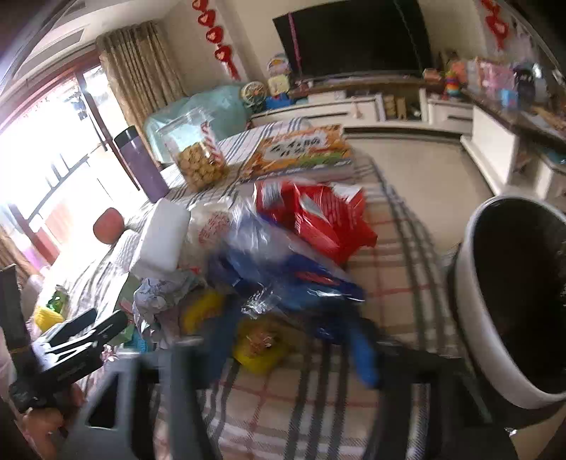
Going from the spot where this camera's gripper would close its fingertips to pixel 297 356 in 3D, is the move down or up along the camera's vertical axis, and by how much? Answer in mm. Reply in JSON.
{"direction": "down", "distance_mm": 37}

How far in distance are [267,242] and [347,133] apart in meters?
1.697

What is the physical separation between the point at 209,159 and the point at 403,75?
1.627 metres

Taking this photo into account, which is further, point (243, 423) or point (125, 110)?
point (125, 110)

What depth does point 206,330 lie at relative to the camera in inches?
3.26

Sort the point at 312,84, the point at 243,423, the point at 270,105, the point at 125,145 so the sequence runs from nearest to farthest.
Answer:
the point at 243,423 → the point at 125,145 → the point at 312,84 → the point at 270,105

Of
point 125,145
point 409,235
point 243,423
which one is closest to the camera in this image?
point 243,423

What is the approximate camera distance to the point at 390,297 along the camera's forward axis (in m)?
0.129

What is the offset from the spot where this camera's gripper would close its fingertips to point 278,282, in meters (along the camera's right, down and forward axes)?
(-0.005, -0.019, -0.033)

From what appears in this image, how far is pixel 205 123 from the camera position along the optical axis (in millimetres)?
326

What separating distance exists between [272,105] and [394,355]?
2.000m

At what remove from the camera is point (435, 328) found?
0.331 feet

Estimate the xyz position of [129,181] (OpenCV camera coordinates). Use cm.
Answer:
(-176.8, -67.9, 189.7)

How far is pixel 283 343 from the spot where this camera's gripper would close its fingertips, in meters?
0.030

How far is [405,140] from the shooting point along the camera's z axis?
4.217 ft

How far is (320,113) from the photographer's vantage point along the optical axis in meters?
1.456

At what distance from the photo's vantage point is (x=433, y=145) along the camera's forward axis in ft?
3.772

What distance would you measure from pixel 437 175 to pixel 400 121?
23.80 inches

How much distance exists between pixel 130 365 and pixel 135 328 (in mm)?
161

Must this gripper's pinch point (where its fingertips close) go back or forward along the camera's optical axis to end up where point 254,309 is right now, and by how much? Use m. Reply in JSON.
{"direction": "back", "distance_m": 0.033}

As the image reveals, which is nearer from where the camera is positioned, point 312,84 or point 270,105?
point 312,84

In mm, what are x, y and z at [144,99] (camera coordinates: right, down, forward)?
(-1521, -1504, 1556)

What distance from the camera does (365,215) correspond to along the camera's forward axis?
7.44 inches

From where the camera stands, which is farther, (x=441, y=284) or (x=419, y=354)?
(x=441, y=284)

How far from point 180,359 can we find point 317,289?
6.3 cm

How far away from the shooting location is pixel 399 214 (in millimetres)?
180

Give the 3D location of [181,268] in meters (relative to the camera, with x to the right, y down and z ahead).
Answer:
(-0.077, 0.019, 0.144)
